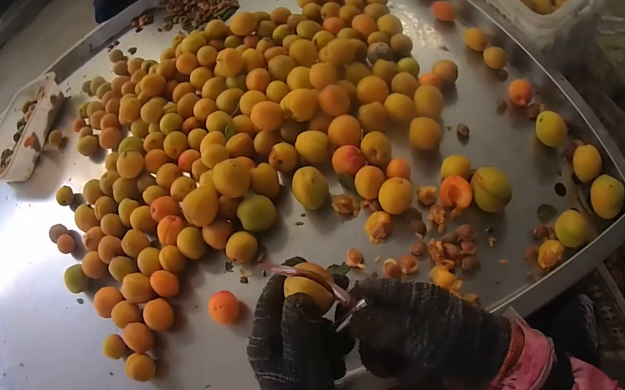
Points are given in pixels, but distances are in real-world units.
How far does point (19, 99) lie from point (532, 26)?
1.23 metres

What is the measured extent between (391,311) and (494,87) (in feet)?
1.36

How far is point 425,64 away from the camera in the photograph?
501 millimetres

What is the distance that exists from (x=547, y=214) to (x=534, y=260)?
0.07 meters

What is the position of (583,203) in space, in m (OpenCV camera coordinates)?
(0.367, 0.002, 0.353)

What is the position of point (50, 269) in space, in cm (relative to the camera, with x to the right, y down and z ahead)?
(-49.4, 13.5, 50.1)

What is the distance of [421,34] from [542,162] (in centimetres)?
29.0

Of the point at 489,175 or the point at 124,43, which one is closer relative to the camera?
the point at 489,175

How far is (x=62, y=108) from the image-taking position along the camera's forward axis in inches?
27.92

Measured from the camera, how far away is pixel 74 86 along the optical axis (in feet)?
2.40

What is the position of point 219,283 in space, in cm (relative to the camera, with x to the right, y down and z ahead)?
(-12.6, 12.2, 44.6)

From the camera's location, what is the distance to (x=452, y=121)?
18.26 inches

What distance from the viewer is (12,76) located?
67.97 inches

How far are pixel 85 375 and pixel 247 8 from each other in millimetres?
785

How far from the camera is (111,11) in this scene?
74.2cm

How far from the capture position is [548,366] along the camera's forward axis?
203mm

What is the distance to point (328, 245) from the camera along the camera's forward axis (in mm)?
443

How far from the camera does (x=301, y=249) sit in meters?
0.45

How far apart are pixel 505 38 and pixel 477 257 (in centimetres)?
36.0
